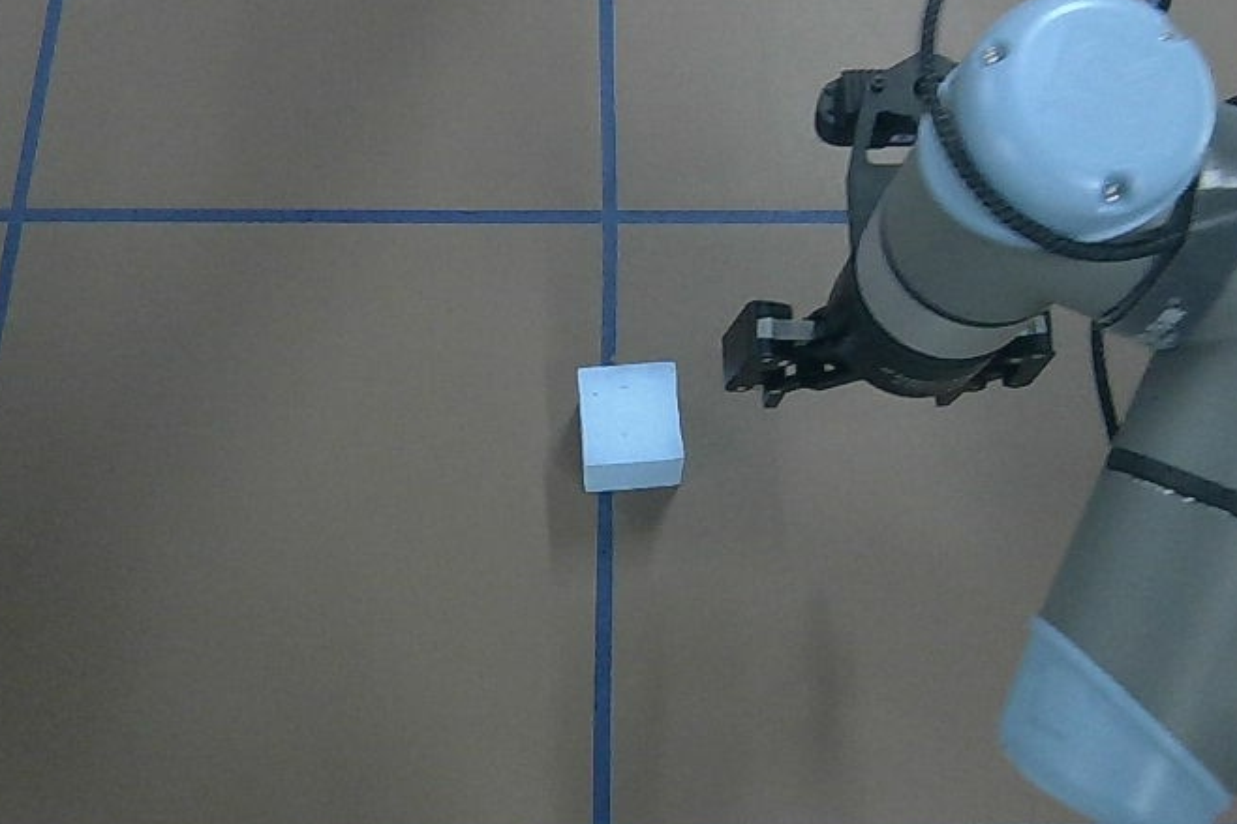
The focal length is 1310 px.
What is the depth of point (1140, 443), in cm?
42.2
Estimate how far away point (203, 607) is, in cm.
80.2
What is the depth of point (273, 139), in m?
0.922
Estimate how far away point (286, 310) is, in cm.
87.3
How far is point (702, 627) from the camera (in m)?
0.802
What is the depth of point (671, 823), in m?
0.763
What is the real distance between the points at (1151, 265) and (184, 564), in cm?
62.2
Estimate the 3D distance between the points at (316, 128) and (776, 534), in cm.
42.9
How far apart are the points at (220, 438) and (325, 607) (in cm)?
13.2
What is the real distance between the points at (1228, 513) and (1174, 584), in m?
0.027
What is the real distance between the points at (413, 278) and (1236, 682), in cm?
60.8
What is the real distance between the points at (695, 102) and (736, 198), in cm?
8.3
